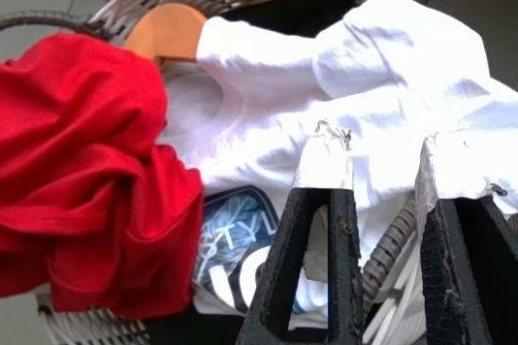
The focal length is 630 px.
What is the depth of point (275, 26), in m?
0.47
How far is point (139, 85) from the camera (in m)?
0.41
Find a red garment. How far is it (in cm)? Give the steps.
Position in the image: (33, 127)
Edge pixels: (4, 63), (100, 305)
Size in the image = sqrt((100 - 4)**2 + (305 - 63)**2) = 260 px
Physical size ~ 16.8 cm
Depth = focal length * physical size / size in the image = 630 * 16.8 / 260 = 40.7 cm
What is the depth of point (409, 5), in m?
0.35
